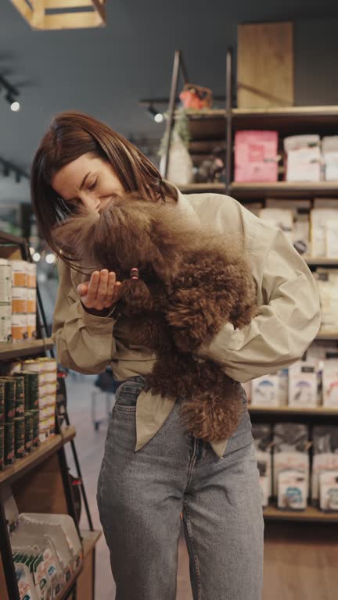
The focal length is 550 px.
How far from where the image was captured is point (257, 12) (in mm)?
3693

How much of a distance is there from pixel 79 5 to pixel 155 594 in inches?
76.9

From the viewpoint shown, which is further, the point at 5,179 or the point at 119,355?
the point at 5,179

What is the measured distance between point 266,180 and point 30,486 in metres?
2.11

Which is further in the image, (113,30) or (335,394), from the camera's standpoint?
(113,30)

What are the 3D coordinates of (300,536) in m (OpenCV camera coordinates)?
(0.75, 1.35, 3.14)

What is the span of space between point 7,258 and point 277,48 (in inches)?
100

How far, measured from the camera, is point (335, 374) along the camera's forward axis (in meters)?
3.13

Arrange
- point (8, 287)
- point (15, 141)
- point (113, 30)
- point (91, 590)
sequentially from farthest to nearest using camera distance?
1. point (15, 141)
2. point (113, 30)
3. point (91, 590)
4. point (8, 287)

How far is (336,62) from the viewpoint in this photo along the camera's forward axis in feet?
11.6

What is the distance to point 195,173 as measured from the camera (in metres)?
3.49

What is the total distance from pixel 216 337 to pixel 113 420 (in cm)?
31

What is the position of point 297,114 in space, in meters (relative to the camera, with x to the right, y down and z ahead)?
(0.73, -1.06, 3.14)

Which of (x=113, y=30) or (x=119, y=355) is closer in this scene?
(x=119, y=355)

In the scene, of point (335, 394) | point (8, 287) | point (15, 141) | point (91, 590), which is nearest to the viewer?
point (8, 287)

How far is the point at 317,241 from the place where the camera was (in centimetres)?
325

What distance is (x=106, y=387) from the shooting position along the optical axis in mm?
5934

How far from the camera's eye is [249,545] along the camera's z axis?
1.03m

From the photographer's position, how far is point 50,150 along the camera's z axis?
44.3 inches

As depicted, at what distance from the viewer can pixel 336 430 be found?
318 cm

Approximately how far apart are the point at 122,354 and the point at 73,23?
1.55 metres

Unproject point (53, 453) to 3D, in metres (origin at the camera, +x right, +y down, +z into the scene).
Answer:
(-0.44, 0.58, 2.09)

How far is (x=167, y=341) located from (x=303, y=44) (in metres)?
3.19
